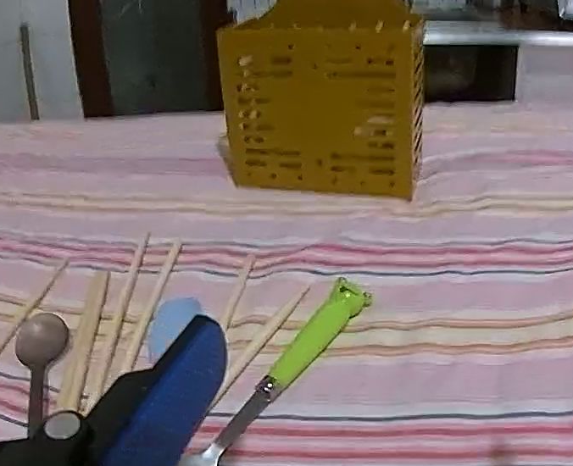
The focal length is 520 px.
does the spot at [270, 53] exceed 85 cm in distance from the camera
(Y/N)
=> N
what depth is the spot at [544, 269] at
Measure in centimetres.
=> 28.4 cm
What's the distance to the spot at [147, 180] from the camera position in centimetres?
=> 46.1 cm
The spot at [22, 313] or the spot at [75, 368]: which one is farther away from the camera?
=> The spot at [22, 313]
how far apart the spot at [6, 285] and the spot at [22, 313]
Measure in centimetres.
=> 4.1 cm
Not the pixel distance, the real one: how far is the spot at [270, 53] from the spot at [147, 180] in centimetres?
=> 16.7 cm
